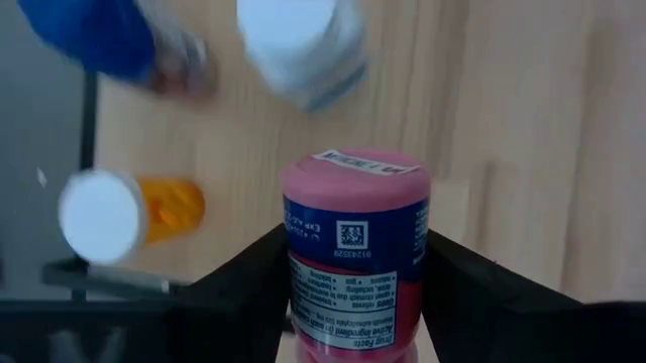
**Guess how far the wooden shelf at <506, 120> is from the lens.**
About 12.5 in

**What's nearer the camera in this picture, the pink bottle at <355, 251> or the white bottle at <298, 45>?**
The pink bottle

**How far does point <305, 106> lie from the point of view of this shot?**
About 7.9 in

**How far away from the viewer does point <505, 200> sit?**
About 12.6 in

**At what distance from the camera does the orange bottle at <127, 211> appear?**
About 6.1 in

